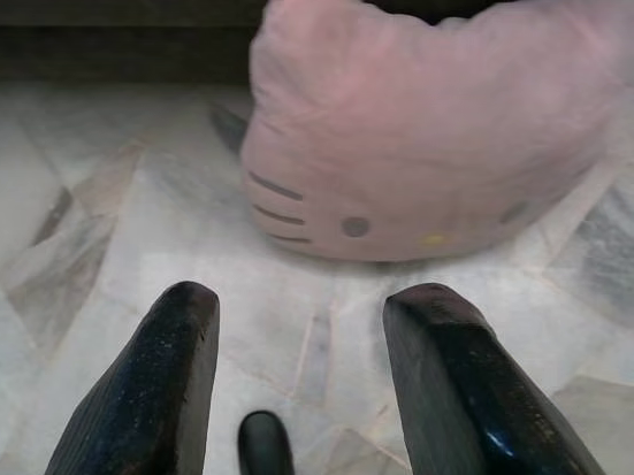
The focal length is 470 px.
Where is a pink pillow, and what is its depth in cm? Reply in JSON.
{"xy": [428, 128], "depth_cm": 42.5}
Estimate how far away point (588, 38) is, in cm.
40.6
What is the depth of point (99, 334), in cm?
66.4
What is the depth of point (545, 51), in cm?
40.7
